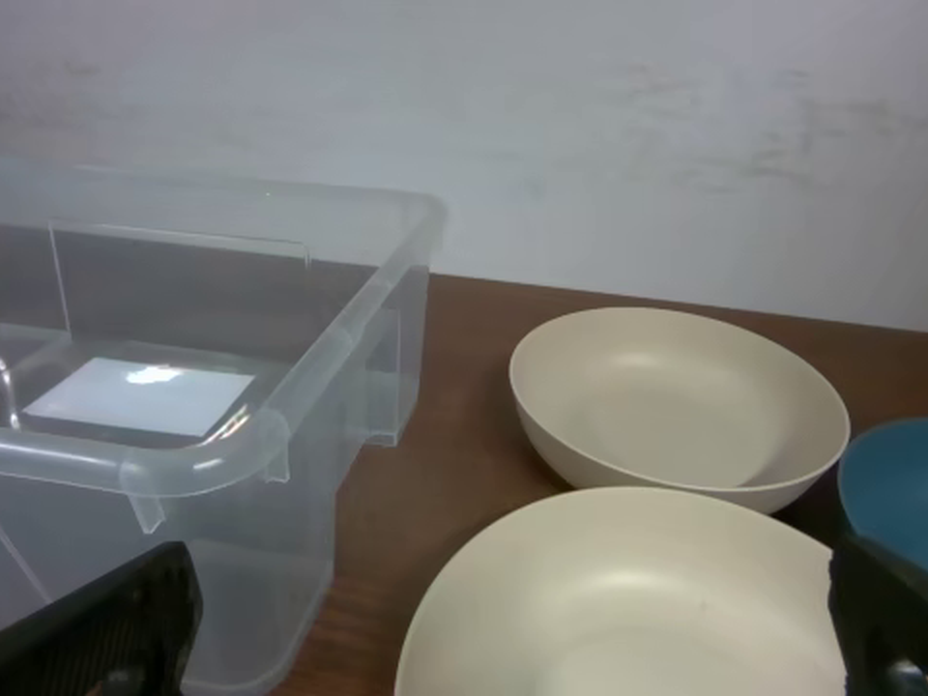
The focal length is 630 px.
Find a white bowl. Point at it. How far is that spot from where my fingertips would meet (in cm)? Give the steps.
Where the fingertips would meet: pixel (497, 576), depth ≈ 9.5 cm
White bowl: pixel (669, 403), depth ≈ 44.8 cm
Ahead = object depth − fingertip depth = 44.8 − 9.5 = 35.3 cm
Right of the fingertips ≈ 12.2 cm
Down from the fingertips ≈ 0.6 cm
Straight-line distance = √(ahead² + right² + down²) = √(35.3² + 12.2² + 0.6²) = 37.4 cm
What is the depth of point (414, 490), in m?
0.36
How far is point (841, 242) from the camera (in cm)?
56.1
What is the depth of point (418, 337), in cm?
38.5
